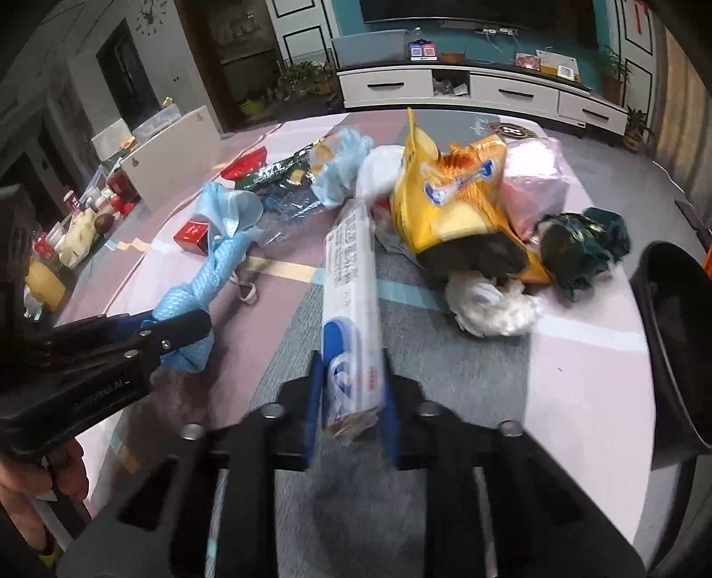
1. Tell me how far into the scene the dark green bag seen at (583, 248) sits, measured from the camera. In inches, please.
~4.5 inches
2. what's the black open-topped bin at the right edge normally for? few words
holding trash
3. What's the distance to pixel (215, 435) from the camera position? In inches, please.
~2.6 inches
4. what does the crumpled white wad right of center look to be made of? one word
tissue
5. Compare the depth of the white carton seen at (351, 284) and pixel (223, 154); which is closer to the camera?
The white carton seen at (351, 284)
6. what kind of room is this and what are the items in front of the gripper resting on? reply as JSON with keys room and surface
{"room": "living room", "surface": "table covered with a multicolored cloth"}
